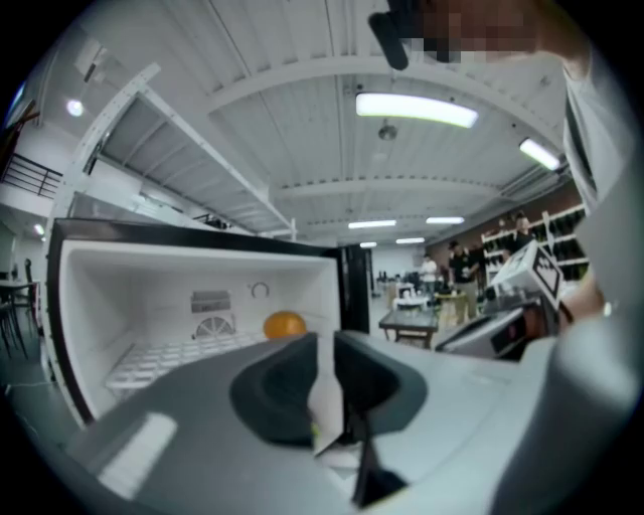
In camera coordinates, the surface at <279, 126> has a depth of 1367 mm.
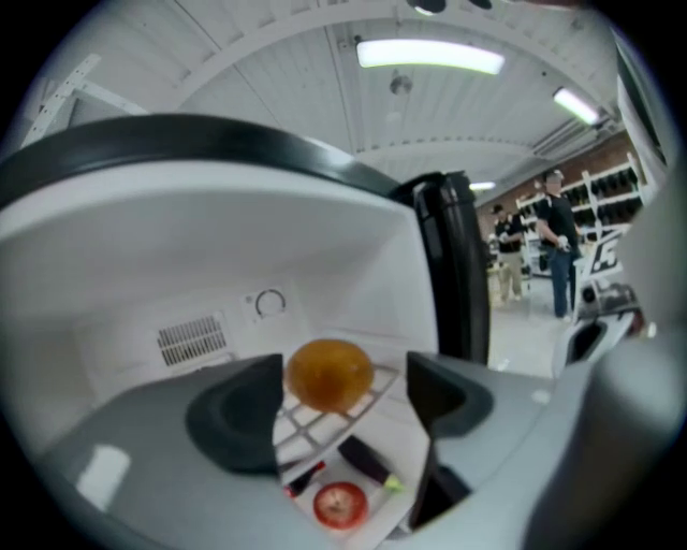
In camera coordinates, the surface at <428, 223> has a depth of 127 mm.
